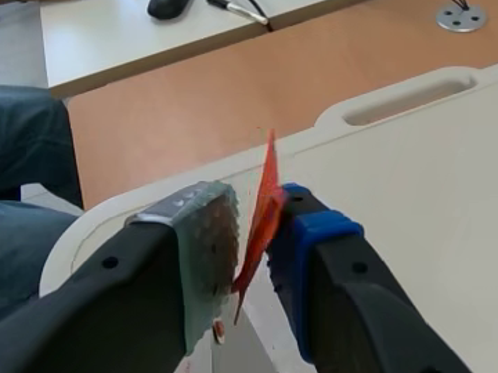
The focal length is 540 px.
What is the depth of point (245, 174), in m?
0.358
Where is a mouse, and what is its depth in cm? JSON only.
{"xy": [170, 0], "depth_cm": 89.9}
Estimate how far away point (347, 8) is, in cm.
87.5
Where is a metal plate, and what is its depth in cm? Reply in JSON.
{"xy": [453, 18], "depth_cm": 81.9}
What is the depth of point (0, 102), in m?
1.085
